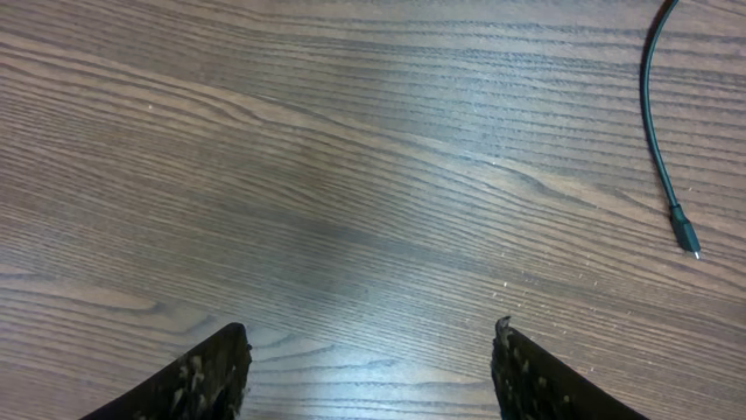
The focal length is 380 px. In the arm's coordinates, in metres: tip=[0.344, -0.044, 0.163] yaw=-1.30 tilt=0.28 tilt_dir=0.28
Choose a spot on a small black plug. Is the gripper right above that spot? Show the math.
Small black plug: at (682, 226)
Where the gripper would land: (373, 215)
Error right in the image ≈ 0.213 m
Error up in the image ≈ -0.005 m
Image right, in the arm's axes = (cos(yaw), sin(yaw)) = (cos(-1.30), sin(-1.30)) = (0.267, -0.964)
Image up, in the arm's axes = (-sin(yaw), cos(yaw)) = (0.964, 0.267)
Move = error right × image right + error up × image up = 0.213 × (0.267, -0.964) + (-0.005) × (0.964, 0.267) = (0.052, -0.207) m
Target = tip + move = (0.344, -0.044) + (0.052, -0.207) = (0.396, -0.251) m
Distance to move = √(0.052² + (-0.207)²) = 0.213 m
Lined up (within 0.02 m)? 0.213 ≥ 0.02, so no
